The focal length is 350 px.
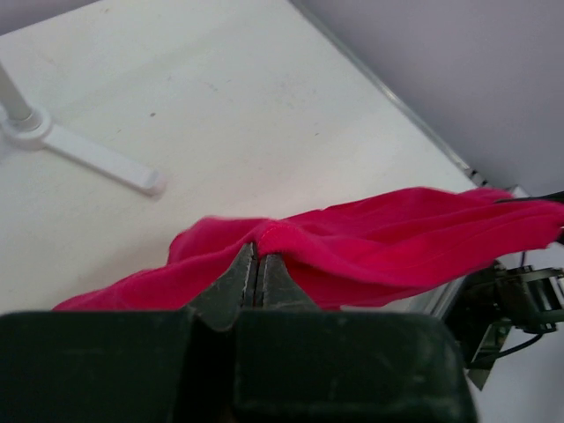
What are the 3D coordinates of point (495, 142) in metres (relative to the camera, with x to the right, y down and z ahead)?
(0.428, -0.141, 0.665)

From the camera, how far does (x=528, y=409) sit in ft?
1.776

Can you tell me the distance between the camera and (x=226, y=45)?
60.6cm

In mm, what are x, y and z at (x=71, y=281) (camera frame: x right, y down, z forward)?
(-244, 80, 410)

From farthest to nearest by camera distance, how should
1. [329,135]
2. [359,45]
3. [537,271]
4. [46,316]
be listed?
[359,45] > [329,135] > [537,271] > [46,316]

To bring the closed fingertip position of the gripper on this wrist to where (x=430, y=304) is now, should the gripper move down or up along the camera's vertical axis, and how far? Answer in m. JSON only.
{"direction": "down", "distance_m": 0.128}

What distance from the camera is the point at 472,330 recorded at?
54.5cm

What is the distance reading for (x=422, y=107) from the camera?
717 millimetres

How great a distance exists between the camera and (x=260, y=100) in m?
0.587

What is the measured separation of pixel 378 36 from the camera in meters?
0.688

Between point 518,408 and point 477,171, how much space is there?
1.435ft

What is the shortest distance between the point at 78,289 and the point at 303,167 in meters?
0.362

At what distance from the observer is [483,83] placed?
61.6 cm

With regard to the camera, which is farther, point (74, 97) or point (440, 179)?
point (440, 179)

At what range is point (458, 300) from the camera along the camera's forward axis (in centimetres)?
56.2

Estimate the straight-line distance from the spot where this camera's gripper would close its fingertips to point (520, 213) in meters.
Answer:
0.166

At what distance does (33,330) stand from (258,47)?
67.3 centimetres

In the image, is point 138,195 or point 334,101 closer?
point 138,195

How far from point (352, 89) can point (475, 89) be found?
222 mm

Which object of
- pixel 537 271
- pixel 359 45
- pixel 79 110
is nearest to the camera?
pixel 537 271

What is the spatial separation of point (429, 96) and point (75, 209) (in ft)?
2.180

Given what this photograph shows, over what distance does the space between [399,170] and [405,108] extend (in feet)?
0.517

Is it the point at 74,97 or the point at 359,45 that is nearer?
the point at 74,97

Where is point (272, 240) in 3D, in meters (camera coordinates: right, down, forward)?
(-0.001, 0.010, 0.138)

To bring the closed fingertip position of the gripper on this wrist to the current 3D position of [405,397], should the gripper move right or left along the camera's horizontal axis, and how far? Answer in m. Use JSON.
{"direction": "right", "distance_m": 0.017}

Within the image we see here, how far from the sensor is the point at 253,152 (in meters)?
0.548

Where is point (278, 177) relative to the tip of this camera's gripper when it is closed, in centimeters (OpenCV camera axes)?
(1.1, -7.5, 39.7)
